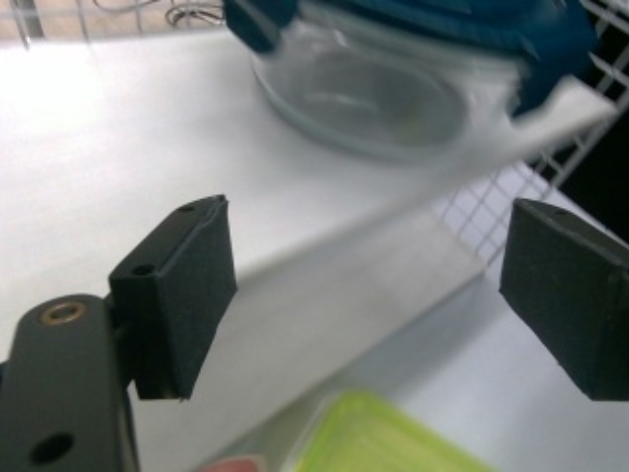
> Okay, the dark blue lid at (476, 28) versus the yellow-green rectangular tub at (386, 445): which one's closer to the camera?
Should be the dark blue lid.
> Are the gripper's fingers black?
Yes, they are.
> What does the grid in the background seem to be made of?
Metal wire
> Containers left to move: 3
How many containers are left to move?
There are 3 containers left to move.
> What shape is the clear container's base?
Round or oval
